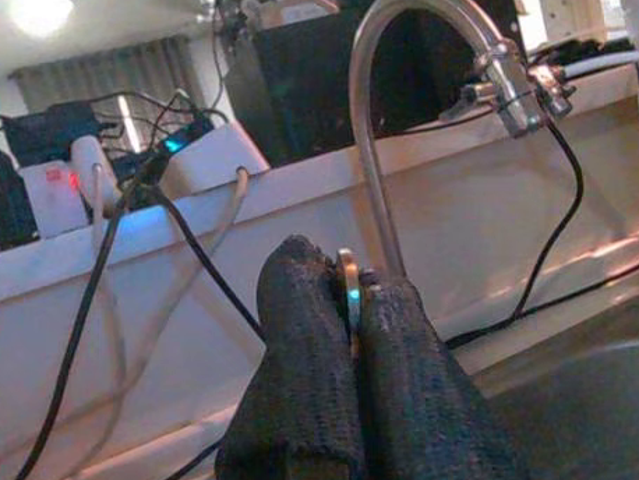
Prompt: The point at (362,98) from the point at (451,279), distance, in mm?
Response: I get 227 mm.

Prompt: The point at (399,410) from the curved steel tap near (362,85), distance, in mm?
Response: I get 407 mm.

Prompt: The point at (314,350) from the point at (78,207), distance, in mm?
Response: I get 451 mm.

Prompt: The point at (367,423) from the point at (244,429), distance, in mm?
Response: I get 15 mm.

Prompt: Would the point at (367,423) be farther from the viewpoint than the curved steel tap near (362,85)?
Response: No

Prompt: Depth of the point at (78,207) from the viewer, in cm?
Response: 47.1 cm, roughly.

